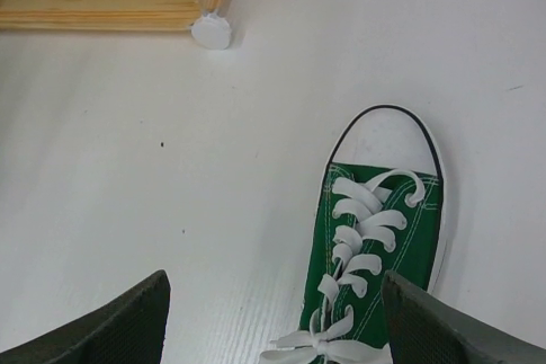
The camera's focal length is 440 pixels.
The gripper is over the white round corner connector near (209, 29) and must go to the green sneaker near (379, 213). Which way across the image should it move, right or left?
right
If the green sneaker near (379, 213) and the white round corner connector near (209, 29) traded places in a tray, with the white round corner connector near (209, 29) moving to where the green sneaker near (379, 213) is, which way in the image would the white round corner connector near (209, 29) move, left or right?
right
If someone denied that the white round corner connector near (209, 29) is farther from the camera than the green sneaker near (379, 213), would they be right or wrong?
wrong
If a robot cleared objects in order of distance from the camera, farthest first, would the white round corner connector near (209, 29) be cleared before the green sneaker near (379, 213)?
yes
